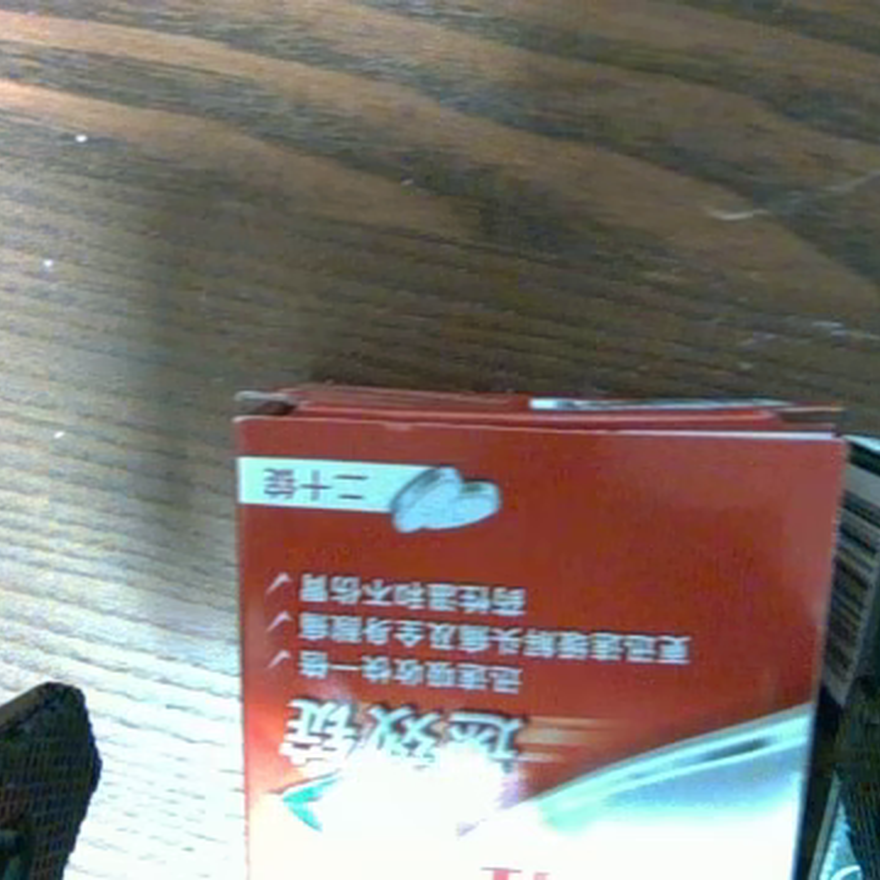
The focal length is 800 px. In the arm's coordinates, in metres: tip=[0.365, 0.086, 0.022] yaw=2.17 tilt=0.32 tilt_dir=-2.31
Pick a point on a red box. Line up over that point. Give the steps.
Red box: at (534, 565)
Spot straight below the gripper: (439, 714)
Error right in the image ≈ 0.011 m
Error up in the image ≈ 0.019 m
Image right, in the arm's axes = (cos(yaw), sin(yaw)) = (cos(2.17), sin(2.17)) = (-0.564, 0.826)
Image up, in the arm's axes = (-sin(yaw), cos(yaw)) = (-0.826, -0.564)
Move = error right × image right + error up × image up = 0.011 × (-0.564, 0.826) + 0.019 × (-0.826, -0.564) = (-0.022, -0.002) m
New position = tip + move = (0.365, 0.086) + (-0.022, -0.002) = (0.343, 0.084) m
Distance to move = √((-0.022)² + (-0.002)²) = 0.022 m
Lined up before moving (within 0.02 m)? 0.022 ≥ 0.02, so no
